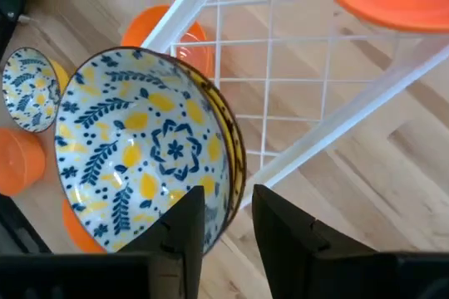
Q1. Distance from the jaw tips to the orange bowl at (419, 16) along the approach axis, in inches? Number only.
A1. 1.0

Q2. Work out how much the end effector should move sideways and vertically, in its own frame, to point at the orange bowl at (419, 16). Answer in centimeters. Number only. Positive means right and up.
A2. [+7.5, +6.8]

